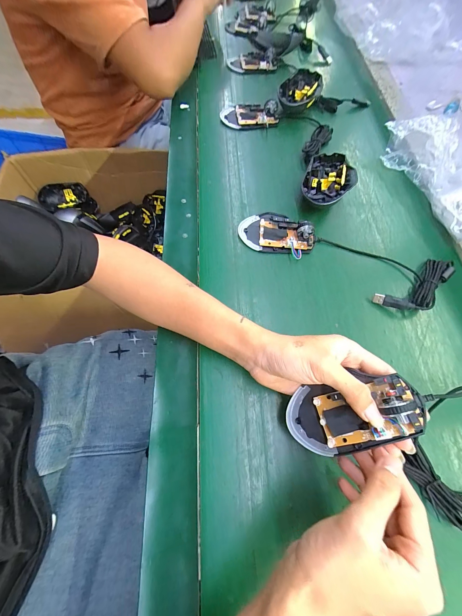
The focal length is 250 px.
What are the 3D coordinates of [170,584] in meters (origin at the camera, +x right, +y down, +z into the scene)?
(-0.053, 0.240, 0.217)

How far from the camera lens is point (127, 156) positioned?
0.65 meters

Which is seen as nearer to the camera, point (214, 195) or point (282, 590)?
point (282, 590)

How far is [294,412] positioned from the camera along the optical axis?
0.25 metres

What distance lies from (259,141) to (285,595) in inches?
22.97

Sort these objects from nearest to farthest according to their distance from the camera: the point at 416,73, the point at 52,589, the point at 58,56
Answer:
1. the point at 52,589
2. the point at 58,56
3. the point at 416,73

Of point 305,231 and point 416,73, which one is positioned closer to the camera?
point 305,231

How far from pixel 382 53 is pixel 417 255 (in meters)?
0.53

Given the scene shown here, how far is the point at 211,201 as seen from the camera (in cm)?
40.5

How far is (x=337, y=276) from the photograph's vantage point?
35.7 cm

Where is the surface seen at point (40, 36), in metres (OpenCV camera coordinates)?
(-0.379, -0.540, 0.498)

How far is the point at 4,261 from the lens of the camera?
208 millimetres

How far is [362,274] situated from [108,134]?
28.26 inches

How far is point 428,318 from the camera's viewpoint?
33.9cm

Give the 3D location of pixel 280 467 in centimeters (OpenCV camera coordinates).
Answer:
(5.2, 16.8, 26.4)

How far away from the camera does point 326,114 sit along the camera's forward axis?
50.7 centimetres

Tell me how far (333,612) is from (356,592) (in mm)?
21

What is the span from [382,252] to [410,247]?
5.3 centimetres

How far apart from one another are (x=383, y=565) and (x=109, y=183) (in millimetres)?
858

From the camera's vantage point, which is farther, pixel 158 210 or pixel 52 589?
pixel 158 210

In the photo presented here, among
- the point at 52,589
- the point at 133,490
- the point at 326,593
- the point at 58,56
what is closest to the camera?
the point at 326,593

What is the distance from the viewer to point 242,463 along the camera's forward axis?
261mm

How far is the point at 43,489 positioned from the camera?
0.853 feet
